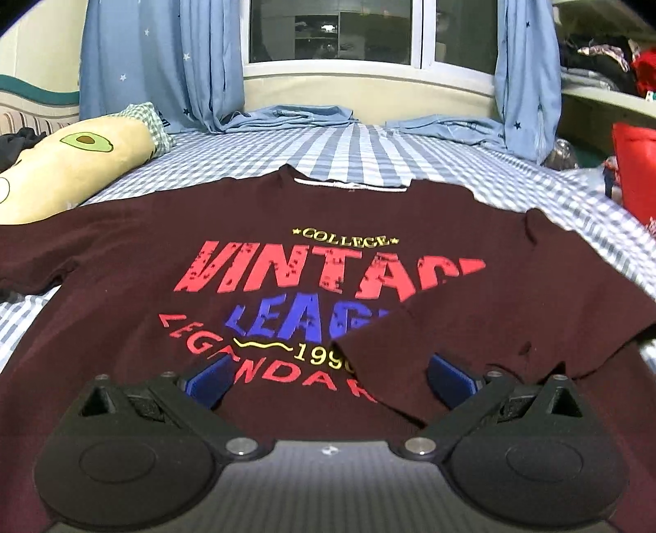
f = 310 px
<question>How far does the camera sit from the blue-and-white checked sheet at (369, 151)? Answer in a sentence.</question>
<answer>The blue-and-white checked sheet at (369, 151) has a depth from the camera of 27.0 inches.</answer>
<question>How far is the dark maroon T-shirt at (135, 262) from where the picture was taken? Answer in a sentence.</question>
<answer>Looking through the camera, the dark maroon T-shirt at (135, 262) is about 9.6 inches away.</answer>
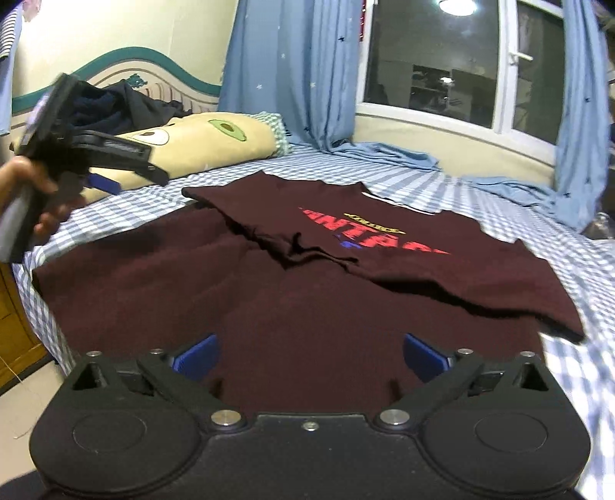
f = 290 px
<question>How far does the camera sit from the maroon T-shirt at (292, 308)? Answer in a sentence.</question>
<answer>The maroon T-shirt at (292, 308) has a depth from the camera of 8.0 inches.</answer>
<question>How far is the point at (296, 130) from where the picture was taken? Answer in a sentence.</question>
<answer>Looking through the camera, the point at (296, 130) is about 59.6 inches away.</answer>
